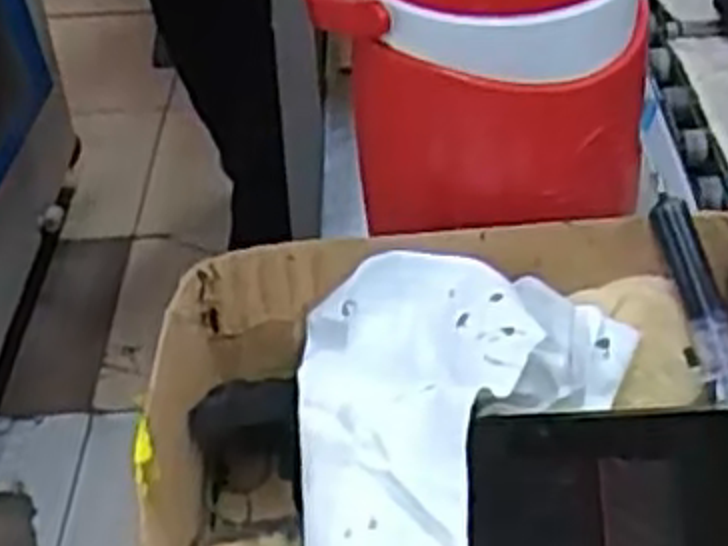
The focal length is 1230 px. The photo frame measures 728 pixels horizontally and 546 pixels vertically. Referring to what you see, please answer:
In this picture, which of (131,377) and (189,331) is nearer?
(189,331)

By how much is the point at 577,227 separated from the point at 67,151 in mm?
1413

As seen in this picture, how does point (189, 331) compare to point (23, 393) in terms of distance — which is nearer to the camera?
point (189, 331)

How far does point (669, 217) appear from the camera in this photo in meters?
0.538

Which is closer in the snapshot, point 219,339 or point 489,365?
point 489,365

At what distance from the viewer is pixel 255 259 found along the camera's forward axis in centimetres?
55.5

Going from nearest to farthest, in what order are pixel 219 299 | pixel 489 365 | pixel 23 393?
pixel 489 365 < pixel 219 299 < pixel 23 393

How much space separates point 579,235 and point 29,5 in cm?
135.4

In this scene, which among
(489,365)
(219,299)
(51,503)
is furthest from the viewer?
(51,503)

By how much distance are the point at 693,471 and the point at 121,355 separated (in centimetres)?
128.9

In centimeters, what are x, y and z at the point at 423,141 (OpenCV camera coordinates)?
(2.7, -6.1, 56.7)

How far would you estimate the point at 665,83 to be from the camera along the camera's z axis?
880 millimetres

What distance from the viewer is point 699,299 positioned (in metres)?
0.549

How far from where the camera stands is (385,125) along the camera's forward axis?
574mm

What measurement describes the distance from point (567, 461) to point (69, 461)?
1.178 metres

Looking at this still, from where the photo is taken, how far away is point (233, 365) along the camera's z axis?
1.903 feet

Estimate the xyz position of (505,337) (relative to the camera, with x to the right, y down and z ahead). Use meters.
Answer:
(0.060, 0.027, 0.518)

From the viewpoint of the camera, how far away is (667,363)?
552 mm

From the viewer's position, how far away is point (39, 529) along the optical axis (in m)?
1.529

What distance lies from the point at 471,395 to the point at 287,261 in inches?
4.77

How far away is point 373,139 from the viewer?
1.918 ft

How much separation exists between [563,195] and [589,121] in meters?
0.043

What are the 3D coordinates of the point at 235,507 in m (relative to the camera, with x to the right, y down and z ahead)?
(-0.060, 0.108, 0.580)
